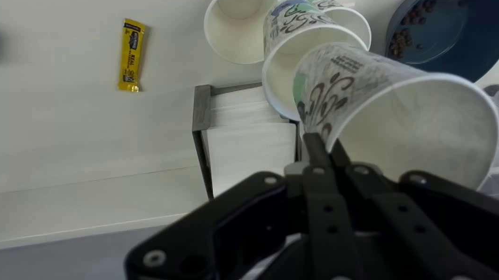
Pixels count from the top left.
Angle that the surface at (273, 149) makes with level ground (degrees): 5 deg
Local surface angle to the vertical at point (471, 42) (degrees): 18 deg
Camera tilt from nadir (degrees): 41 deg
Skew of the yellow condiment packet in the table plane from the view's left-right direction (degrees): 75 deg
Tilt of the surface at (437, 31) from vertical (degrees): 90 deg
